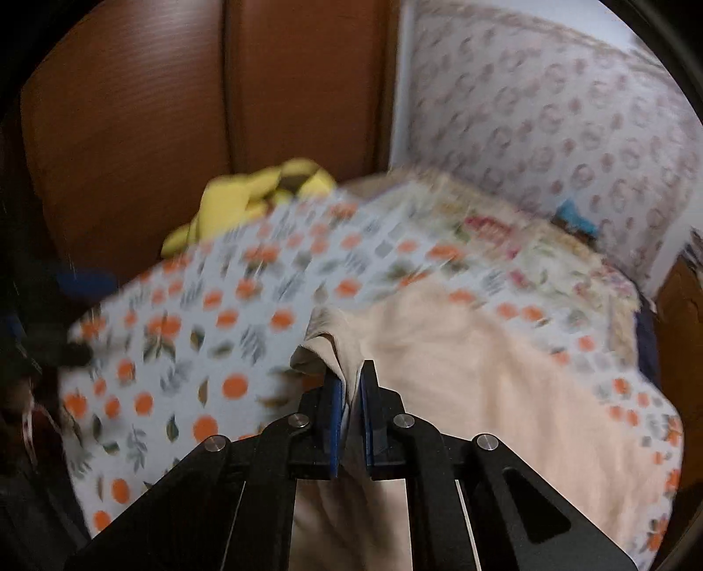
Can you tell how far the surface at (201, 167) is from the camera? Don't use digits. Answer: sixty-eight centimetres
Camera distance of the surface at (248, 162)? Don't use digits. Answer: seventy-seven centimetres
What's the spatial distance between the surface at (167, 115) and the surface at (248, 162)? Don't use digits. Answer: thirty-three centimetres
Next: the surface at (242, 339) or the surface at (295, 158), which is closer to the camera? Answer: the surface at (242, 339)
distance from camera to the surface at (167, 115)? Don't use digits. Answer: fifty centimetres
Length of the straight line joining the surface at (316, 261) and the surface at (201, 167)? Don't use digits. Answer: sixty-three centimetres
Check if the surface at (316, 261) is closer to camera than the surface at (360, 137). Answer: yes
